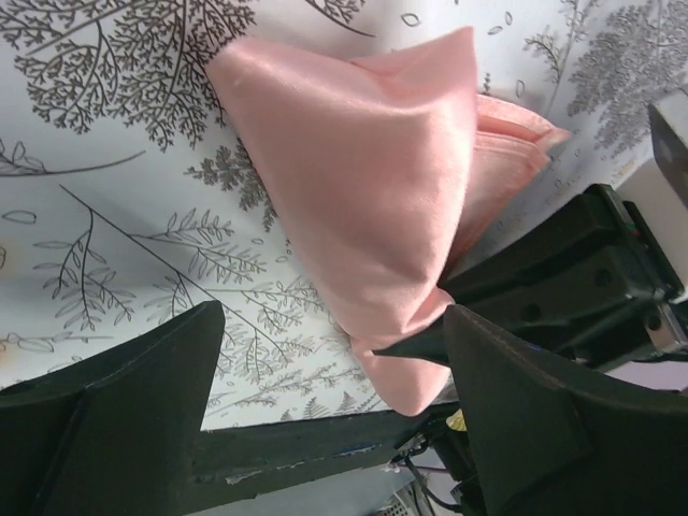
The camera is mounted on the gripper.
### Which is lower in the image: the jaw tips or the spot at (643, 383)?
the spot at (643, 383)

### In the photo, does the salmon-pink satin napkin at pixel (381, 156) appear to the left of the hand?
no

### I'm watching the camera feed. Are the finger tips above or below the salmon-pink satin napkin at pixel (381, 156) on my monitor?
below

